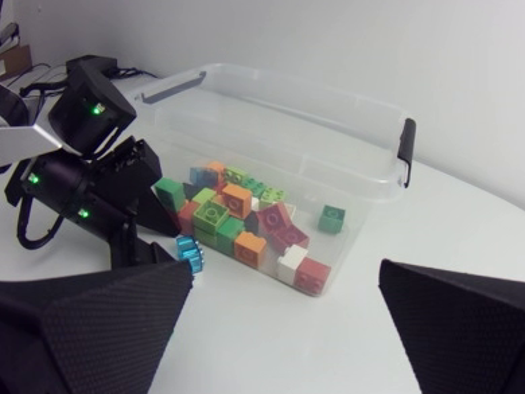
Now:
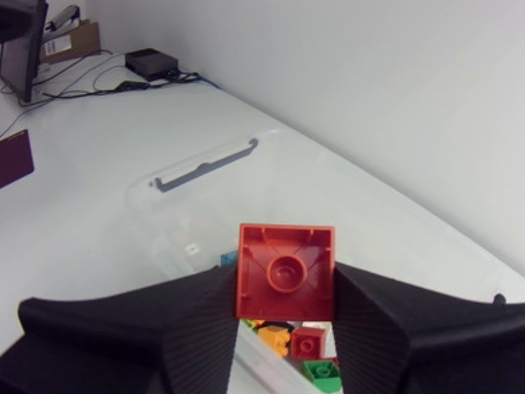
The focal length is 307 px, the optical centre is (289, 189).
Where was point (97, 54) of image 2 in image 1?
[33, 70]
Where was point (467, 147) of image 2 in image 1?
[374, 77]
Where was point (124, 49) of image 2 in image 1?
[61, 60]
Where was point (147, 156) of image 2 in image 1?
hidden
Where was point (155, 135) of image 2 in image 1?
hidden
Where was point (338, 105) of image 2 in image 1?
[263, 68]
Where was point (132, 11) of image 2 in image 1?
[65, 25]
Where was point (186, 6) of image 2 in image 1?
[120, 9]
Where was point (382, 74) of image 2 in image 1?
[296, 34]
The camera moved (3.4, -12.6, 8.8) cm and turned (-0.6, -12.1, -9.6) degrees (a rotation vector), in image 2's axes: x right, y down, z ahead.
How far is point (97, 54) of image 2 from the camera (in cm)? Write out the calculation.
In image 1: (33, 70)
Lens distortion: too large to triangulate
Depth by eye ≈ 113.5 cm
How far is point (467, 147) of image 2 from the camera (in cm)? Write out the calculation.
In image 1: (374, 77)
Lens distortion: too large to triangulate
Depth by eye ≈ 45.1 cm
